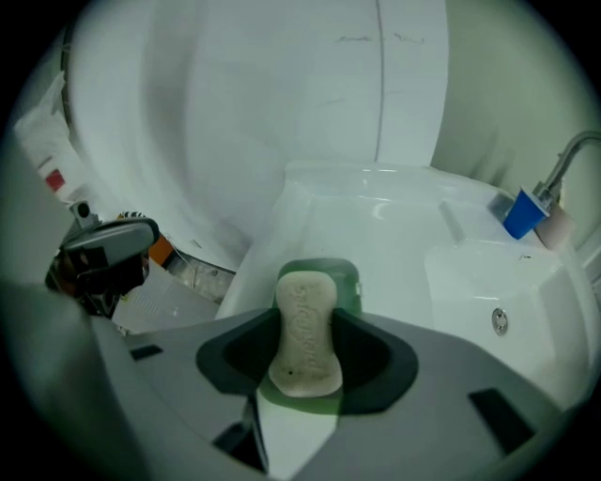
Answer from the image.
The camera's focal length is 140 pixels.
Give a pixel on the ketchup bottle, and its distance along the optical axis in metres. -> I'd need a view that shows the ketchup bottle, and this one doesn't.
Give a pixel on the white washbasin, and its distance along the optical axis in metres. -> (395, 235), 0.178 m
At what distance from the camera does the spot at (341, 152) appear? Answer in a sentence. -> The distance from the camera to the spot at (341, 152) is 0.220 m.
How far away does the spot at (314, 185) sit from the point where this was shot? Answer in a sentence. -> The distance between the camera and the spot at (314, 185) comes out to 0.235 m.
